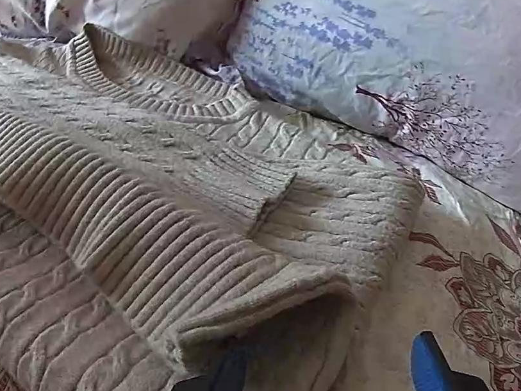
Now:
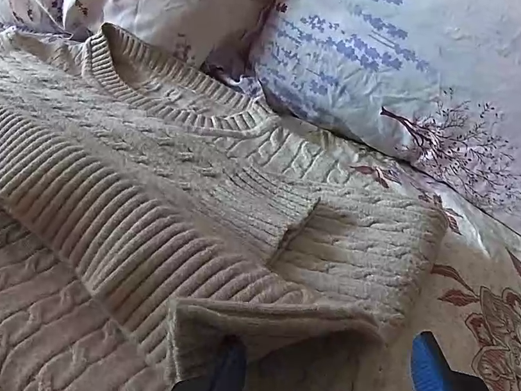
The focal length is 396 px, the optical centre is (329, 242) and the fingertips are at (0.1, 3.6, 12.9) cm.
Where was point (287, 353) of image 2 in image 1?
[267, 323]
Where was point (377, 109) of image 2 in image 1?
[352, 88]
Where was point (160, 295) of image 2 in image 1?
[142, 264]
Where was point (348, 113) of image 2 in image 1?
[324, 93]
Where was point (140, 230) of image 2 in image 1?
[123, 207]
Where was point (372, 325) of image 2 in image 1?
[347, 286]
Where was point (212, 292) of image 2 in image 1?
[191, 261]
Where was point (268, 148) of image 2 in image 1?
[248, 131]
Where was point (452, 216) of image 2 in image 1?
[431, 187]
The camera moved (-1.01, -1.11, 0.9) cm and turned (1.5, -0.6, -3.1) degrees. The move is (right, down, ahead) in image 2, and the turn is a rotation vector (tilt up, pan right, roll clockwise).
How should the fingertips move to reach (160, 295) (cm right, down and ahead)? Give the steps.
Match in image 1: (142, 264)
Lens distortion: too large to triangulate
Depth ~ 13.7 cm
Right of the camera ~ -6.3 cm
Down from the camera ~ 2.0 cm
From the fingertips = (right, down, depth) - fingertips = (-6.3, 2.0, 13.7) - (0.1, 3.6, 12.9) = (-6.4, -1.6, 0.8) cm
Between the fingers? no
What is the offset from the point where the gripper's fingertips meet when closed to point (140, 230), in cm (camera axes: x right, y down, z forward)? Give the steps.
Match in image 1: (123, 207)
Lens distortion: too large to triangulate
Depth ~ 14.8 cm
Right of the camera ~ -7.7 cm
Down from the camera ~ -0.5 cm
From the fingertips = (right, down, depth) - fingertips = (-7.7, -0.5, 14.8) - (0.1, 3.6, 12.9) = (-7.8, -4.1, 1.9) cm
Between the fingers? no
